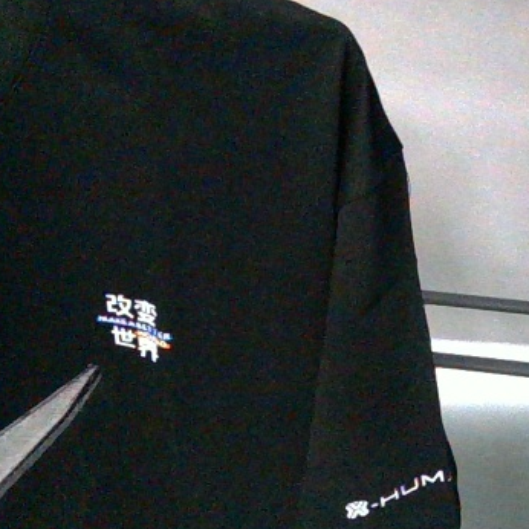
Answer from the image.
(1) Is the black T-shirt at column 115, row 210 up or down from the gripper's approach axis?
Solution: down
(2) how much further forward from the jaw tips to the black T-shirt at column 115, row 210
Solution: about 0.203 metres
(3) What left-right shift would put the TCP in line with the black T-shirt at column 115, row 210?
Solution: left: 0.100 metres
